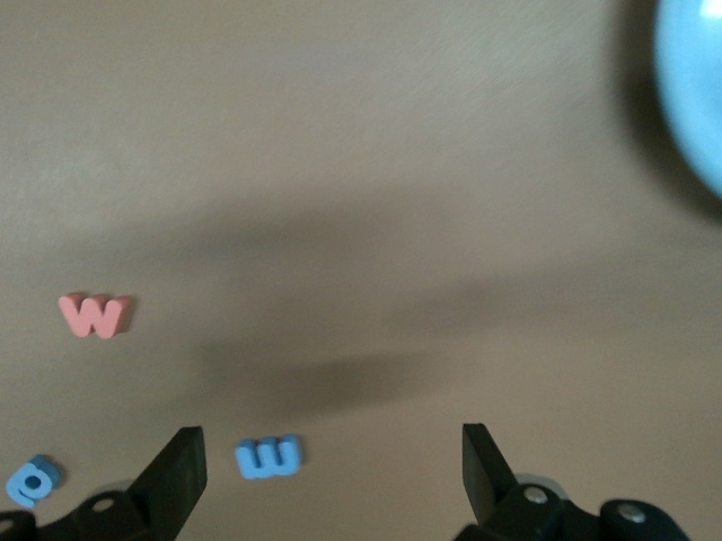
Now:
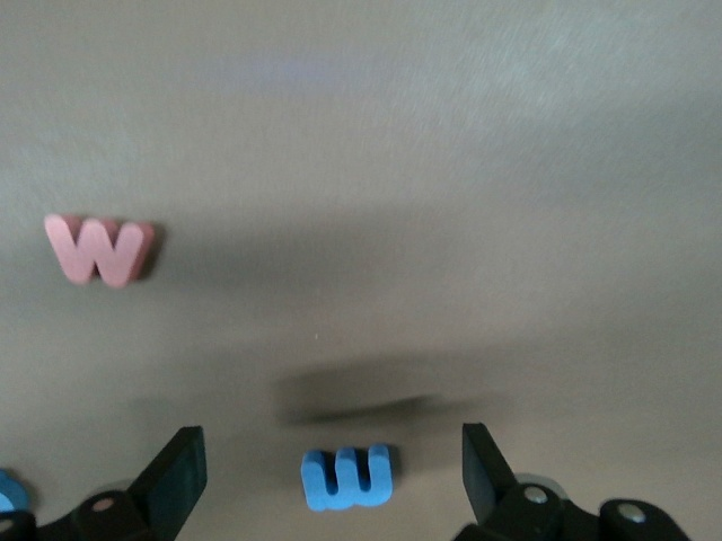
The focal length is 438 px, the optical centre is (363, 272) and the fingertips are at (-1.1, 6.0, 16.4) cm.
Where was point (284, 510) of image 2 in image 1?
[229, 478]
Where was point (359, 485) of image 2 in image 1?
[275, 461]
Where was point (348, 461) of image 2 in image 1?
[265, 446]
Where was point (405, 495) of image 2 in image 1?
[311, 467]
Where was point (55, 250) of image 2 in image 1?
[66, 317]
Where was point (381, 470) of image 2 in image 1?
[289, 451]
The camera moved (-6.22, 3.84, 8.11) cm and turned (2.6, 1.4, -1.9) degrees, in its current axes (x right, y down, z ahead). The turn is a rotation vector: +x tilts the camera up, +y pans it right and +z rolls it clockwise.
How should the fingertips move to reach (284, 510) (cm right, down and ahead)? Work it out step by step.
In image 1: (229, 478)
Lens distortion: small
Without the rotation = (229, 478) rotated by (-2.6, -1.4, 1.9) degrees = (207, 500)
Disparity in x = 207 - 284 = -77 px
Pixels from centre = 207 - 363 = -156 px
Depth = (focal length * move right - pixels from centre * move ahead) / disparity = (438 * (-6.22) - (-156) * 8.11) / (-77) = (-2724.36 - (-1265.16)) / (-77) = -1459.2 / (-77) = 19.0 cm
Right of the camera = (x - centre x) * depth / focal length = (284 - 363) * 19.0 / 438 = -3.4 cm
Down from the camera = (y - centre y) * depth / focal length = (510 - 272) * 19.0 / 438 = 10.3 cm
From the fingertips = (right, down, depth) - fingertips = (-3.4, 10.3, 19.0) - (-1.1, 6.0, 16.4) = (-2.3, 4.3, 2.6) cm
Between the fingers? no
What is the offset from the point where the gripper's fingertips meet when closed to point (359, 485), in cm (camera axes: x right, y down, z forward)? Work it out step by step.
In image 1: (275, 461)
Lens distortion: small
Without the rotation = (275, 461) rotated by (-2.6, -1.4, 1.9) degrees = (255, 483)
Disparity in x = 255 - 359 = -104 px
Pixels from centre = 255 - 363 = -108 px
Depth = (focal length * move right - pixels from centre * move ahead) / disparity = (438 * (-6.22) - (-108) * 8.11) / (-104) = (-2724.36 - (-875.88)) / (-104) = -1848.48 / (-104) = 17.8 cm
Right of the camera = (x - centre x) * depth / focal length = (359 - 363) * 17.8 / 438 = -0.2 cm
Down from the camera = (y - centre y) * depth / focal length = (485 - 272) * 17.8 / 438 = 8.7 cm
From the fingertips = (right, down, depth) - fingertips = (-0.2, 8.7, 17.8) - (-1.1, 6.0, 16.4) = (0.9, 2.7, 1.4) cm
Between the fingers? no
